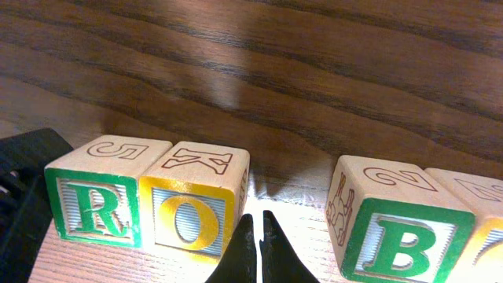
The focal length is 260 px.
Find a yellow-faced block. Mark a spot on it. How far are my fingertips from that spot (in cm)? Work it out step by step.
Where the fingertips would meet: at (248, 234), depth ≈ 9.5 cm
Yellow-faced block: at (194, 181), depth ≈ 7.6 cm
Ahead = object depth − fingertip depth = 7.6 − 9.5 = -1.9 cm
Right of the fingertips ≈ -1.6 cm
Down from the fingertips ≈ -2.2 cm
Distance = √(ahead² + right² + down²) = √((-1.9)² + (-1.6)² + (-2.2)²) = 3.3 cm
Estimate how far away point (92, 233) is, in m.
0.086
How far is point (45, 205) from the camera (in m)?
0.083
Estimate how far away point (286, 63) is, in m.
0.088
